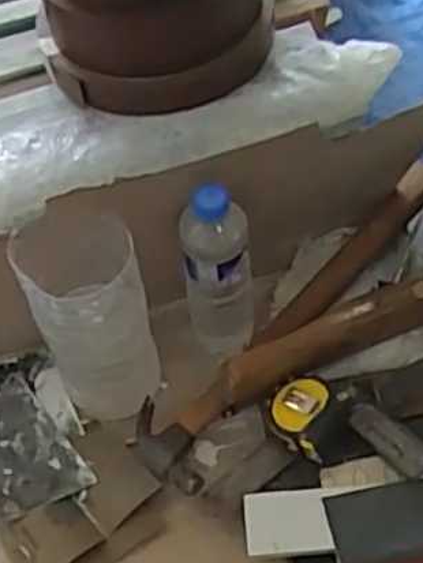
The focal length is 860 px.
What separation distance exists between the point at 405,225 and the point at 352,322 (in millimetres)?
164

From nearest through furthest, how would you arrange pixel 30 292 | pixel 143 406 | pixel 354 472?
pixel 30 292 < pixel 354 472 < pixel 143 406

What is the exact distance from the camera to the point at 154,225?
0.79 metres

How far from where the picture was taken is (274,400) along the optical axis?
0.81 meters

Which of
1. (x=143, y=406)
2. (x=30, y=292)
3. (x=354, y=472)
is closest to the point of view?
(x=30, y=292)

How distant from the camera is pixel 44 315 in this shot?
0.72 metres

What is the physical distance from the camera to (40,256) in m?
0.76

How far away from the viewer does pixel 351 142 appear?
2.622 feet

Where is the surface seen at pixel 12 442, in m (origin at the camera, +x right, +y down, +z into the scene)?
(-0.200, 0.162, 0.858)

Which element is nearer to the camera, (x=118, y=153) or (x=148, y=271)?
(x=118, y=153)

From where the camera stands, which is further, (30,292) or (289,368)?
(289,368)

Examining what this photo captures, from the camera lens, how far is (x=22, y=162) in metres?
0.76

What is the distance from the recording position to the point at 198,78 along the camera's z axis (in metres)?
0.76

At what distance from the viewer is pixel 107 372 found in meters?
0.79

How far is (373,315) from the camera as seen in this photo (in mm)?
824

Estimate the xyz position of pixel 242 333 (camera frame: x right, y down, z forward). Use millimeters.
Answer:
(32, 54, 890)

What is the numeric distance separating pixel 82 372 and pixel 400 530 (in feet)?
1.05

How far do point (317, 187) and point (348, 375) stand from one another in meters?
0.19

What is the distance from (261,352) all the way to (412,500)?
0.628 feet

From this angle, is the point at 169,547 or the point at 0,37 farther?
the point at 0,37

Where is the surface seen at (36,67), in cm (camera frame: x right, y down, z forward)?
(-16.5, -19.9, 84.8)

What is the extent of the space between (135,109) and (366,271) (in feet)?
0.97

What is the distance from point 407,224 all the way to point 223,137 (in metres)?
0.28
